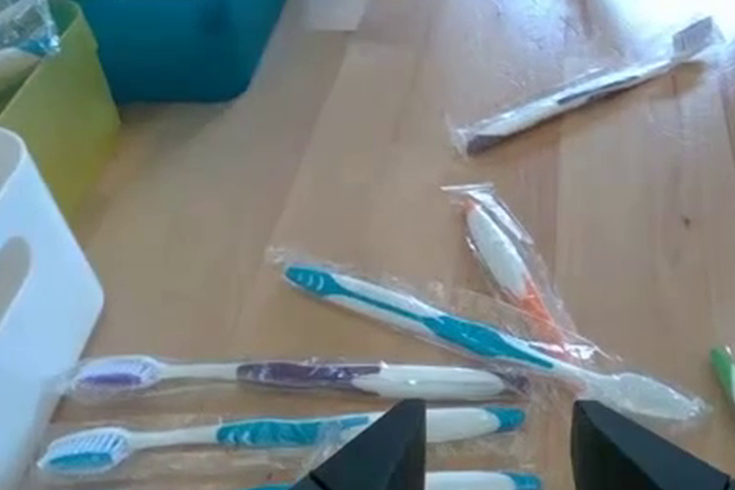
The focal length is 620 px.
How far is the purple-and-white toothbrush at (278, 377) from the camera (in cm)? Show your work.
Physical size ≈ 18.7 cm
Edge pixels: (71, 377), (524, 377)
Size in pixels = 524 - 71 = 453 px
Depth = focal length * physical size / size in pixels = 620 * 18.7 / 453 = 25.6 cm
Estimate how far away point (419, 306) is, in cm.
27.0
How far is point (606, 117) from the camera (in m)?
0.36
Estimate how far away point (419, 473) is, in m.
0.09
